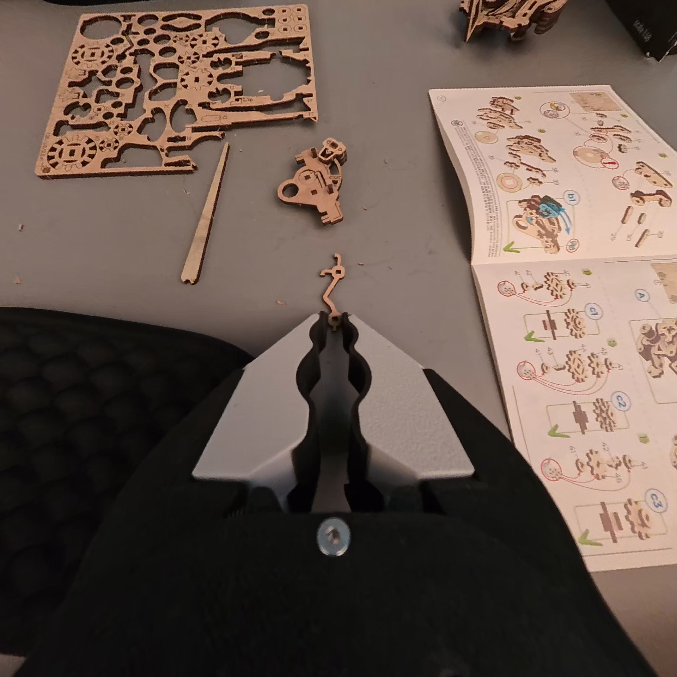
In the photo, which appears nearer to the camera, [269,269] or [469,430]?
[469,430]

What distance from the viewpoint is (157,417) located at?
12.1 centimetres

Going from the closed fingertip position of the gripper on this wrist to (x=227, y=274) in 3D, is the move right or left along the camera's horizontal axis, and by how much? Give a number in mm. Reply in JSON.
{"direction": "left", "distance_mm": 62}

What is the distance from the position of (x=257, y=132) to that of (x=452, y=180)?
0.453 ft

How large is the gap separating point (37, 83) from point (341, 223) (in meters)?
0.249

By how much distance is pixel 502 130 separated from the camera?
0.628 ft

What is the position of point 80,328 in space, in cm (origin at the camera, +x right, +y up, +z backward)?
(-12.1, 0.5, -13.3)

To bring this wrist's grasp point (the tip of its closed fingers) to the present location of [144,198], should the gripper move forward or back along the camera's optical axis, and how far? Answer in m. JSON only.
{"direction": "forward", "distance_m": 0.025}

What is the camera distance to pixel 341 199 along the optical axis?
18.2cm

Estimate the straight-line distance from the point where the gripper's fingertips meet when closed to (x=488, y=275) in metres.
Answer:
0.093

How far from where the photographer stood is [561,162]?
17.6 centimetres

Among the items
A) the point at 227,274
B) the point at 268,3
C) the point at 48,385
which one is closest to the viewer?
the point at 48,385

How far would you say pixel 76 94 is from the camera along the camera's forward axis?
0.199 meters

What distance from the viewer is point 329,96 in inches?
8.22

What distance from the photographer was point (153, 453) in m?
0.069

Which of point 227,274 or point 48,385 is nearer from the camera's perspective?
point 48,385

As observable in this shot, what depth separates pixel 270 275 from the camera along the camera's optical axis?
16.5cm

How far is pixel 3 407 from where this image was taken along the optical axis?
120 mm

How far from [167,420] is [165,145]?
0.590 ft

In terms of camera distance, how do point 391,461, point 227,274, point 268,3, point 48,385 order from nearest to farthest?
1. point 391,461
2. point 48,385
3. point 227,274
4. point 268,3

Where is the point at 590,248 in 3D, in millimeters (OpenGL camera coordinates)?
(150, 54, -169)

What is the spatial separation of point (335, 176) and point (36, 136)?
8.11 inches

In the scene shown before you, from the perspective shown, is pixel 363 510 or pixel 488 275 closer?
pixel 363 510

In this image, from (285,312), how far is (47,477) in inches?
4.70

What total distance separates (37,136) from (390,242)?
0.812 feet

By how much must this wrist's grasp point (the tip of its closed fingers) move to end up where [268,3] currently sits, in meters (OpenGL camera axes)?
(-0.058, 0.272, -0.088)

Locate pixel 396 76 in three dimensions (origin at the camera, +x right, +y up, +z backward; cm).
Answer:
(4.4, 20.0, -21.7)
